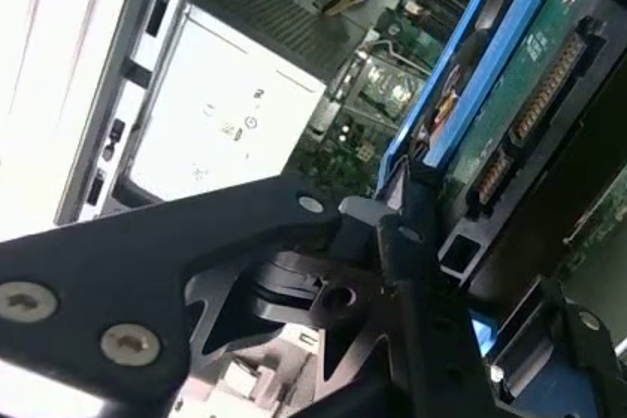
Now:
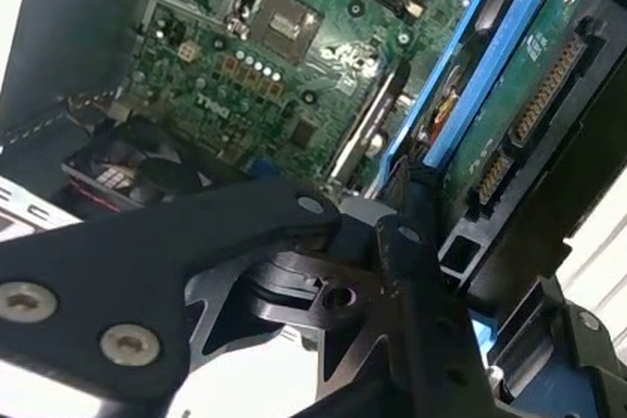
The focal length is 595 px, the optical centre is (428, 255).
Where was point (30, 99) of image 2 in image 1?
hidden
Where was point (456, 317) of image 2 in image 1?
on the gripper
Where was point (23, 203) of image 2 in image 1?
hidden
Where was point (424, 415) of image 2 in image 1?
on the gripper
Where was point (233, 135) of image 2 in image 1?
hidden
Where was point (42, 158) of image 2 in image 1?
hidden
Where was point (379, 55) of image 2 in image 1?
hidden
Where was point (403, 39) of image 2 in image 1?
hidden
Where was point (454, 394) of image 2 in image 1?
on the gripper
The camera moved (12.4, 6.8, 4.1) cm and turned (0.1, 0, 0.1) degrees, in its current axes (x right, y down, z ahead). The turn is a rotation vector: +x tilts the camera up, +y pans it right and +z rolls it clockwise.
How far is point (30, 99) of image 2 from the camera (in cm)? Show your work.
Match in image 1: hidden, so can't triangulate
Depth ≈ 34.4 cm
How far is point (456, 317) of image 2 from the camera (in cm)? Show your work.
Match in image 1: it moves with the camera, so can't triangulate
Depth ≈ 9.4 cm
